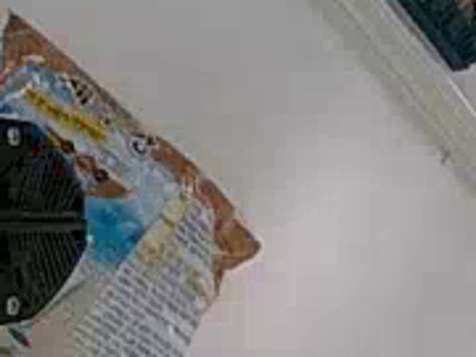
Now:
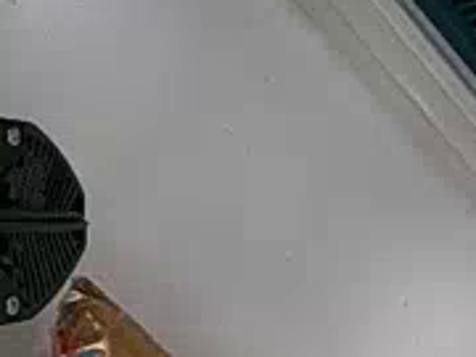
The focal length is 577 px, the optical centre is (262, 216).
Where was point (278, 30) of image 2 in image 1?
out of view
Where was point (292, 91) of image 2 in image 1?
out of view
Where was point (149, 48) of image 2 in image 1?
out of view
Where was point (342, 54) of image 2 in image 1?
out of view
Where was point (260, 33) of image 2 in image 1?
out of view
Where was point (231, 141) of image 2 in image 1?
out of view
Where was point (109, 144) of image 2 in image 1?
out of view
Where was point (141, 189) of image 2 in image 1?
out of view
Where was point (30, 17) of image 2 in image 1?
out of view
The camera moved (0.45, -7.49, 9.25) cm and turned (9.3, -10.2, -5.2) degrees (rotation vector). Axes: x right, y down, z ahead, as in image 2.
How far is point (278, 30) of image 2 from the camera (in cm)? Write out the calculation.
In image 1: out of view, so can't triangulate
Estimated depth ~ 30.2 cm
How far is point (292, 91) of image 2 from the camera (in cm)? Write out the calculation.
In image 1: out of view, so can't triangulate
Estimated depth ~ 29.9 cm
